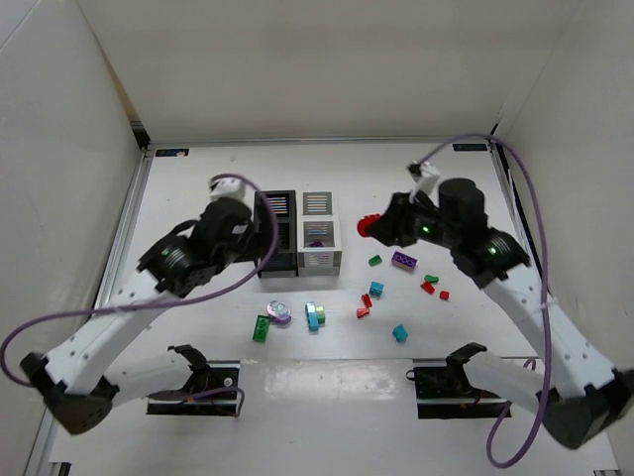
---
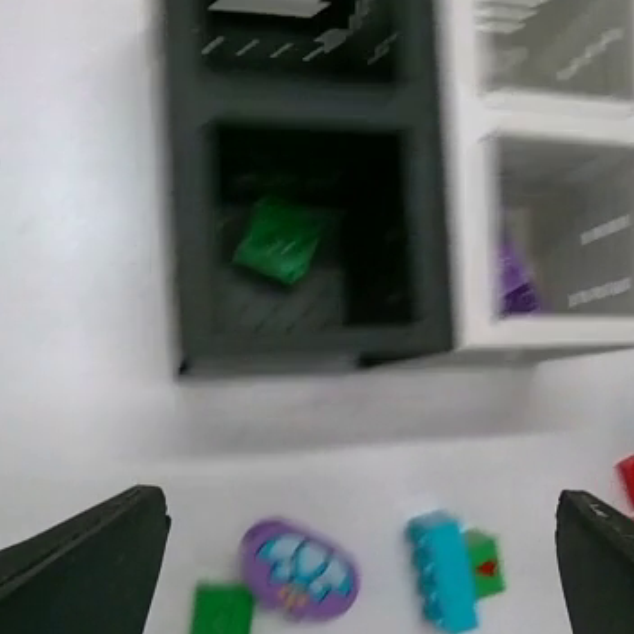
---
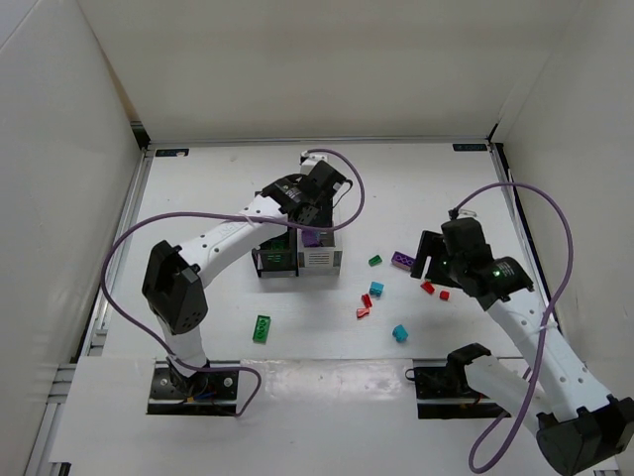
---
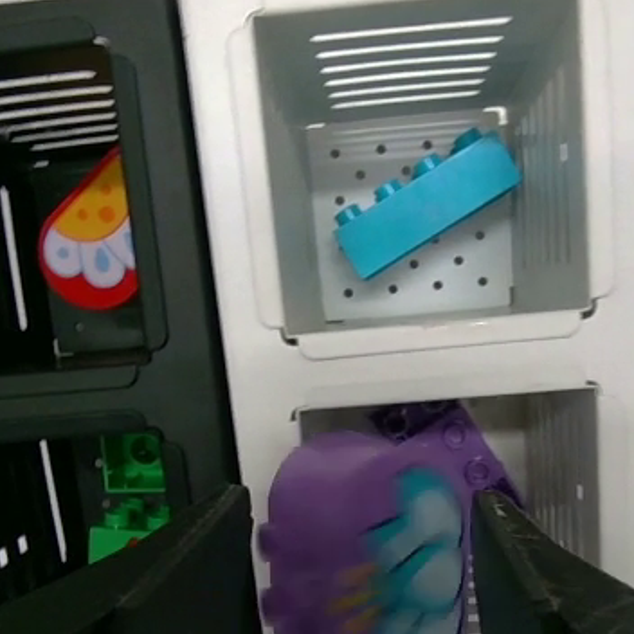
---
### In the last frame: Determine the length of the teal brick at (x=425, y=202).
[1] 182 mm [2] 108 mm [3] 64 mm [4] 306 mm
3

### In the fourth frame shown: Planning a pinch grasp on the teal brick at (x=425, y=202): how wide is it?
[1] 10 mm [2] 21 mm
2

